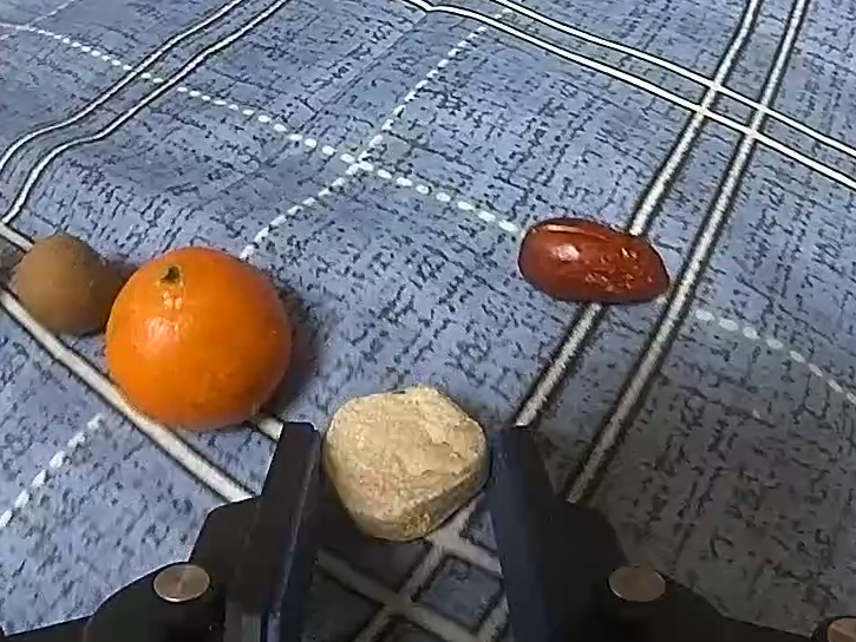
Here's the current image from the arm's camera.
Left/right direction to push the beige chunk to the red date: right.
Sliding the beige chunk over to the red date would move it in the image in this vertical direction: up.
